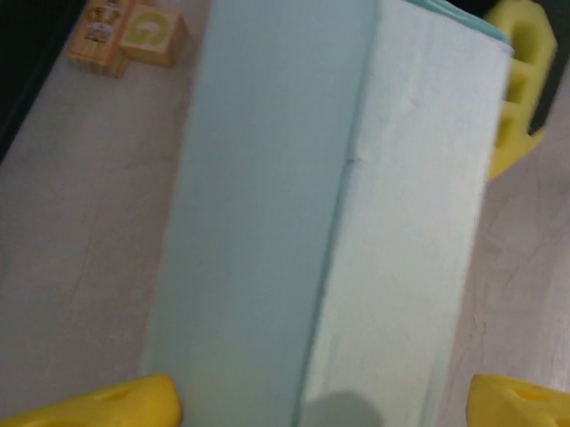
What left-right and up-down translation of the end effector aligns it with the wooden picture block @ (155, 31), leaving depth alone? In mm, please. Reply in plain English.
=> Correction is 96mm to the left and 84mm up.
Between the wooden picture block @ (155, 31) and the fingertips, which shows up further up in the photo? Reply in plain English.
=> The wooden picture block @ (155, 31) is further up in the photo.
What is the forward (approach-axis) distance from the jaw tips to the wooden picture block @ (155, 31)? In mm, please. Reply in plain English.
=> Still 199mm.
